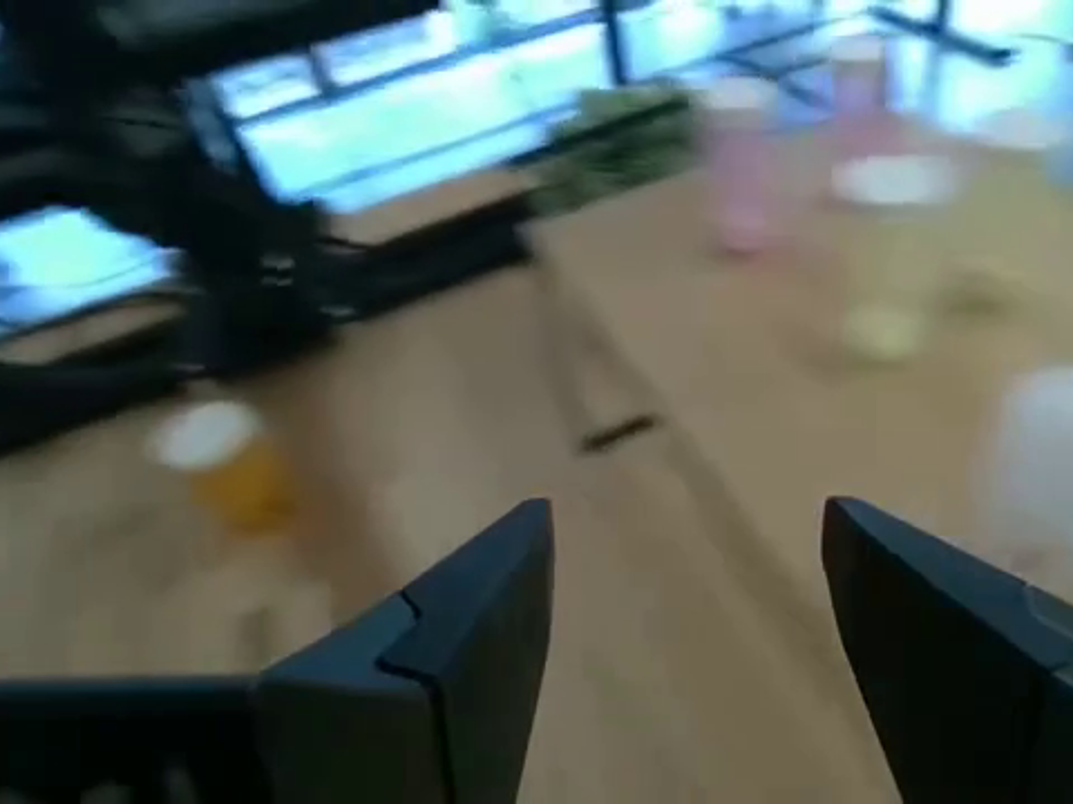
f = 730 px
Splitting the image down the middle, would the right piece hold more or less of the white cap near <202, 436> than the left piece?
less
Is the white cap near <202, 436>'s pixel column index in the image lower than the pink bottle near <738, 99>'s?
yes
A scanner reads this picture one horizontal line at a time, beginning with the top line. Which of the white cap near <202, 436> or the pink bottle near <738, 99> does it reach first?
the pink bottle
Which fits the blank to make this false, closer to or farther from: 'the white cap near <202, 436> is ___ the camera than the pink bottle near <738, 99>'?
closer to
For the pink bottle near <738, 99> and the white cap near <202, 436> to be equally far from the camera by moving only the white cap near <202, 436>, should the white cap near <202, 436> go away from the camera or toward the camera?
toward the camera
